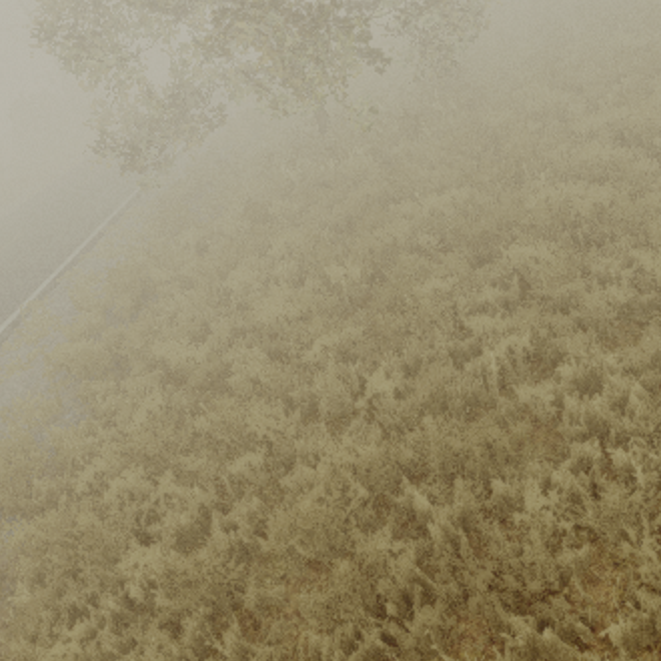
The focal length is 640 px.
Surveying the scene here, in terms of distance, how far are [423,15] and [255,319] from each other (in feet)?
29.2

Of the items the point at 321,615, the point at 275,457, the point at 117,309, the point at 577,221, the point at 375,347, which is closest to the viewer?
the point at 321,615

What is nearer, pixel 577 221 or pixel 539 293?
pixel 539 293

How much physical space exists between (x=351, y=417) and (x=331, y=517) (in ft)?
4.35

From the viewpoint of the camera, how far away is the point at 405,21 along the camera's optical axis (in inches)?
500

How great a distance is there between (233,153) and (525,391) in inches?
524

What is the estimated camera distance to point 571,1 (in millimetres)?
19387

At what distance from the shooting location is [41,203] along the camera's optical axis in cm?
2230

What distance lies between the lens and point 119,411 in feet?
25.8

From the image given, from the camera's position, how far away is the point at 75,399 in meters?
9.11

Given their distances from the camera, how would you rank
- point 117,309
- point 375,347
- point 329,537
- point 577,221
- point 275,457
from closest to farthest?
point 329,537, point 275,457, point 375,347, point 577,221, point 117,309

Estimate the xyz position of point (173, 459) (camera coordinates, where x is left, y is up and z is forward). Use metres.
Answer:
(1.65, -1.33, 6.83)

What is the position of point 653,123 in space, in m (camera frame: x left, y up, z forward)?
(-4.70, 3.04, 9.17)

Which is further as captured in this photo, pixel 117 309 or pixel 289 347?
pixel 117 309

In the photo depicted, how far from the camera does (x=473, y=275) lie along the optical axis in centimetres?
777

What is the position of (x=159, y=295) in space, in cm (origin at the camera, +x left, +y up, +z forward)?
(294, 63, 1092)

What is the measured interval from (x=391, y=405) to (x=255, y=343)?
2.60 metres

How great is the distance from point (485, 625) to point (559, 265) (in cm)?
374

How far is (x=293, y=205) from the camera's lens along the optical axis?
1182 centimetres

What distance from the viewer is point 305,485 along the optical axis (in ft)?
19.1

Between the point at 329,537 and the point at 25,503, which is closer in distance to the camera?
the point at 329,537

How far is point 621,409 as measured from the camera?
542cm

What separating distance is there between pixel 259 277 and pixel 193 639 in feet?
19.0
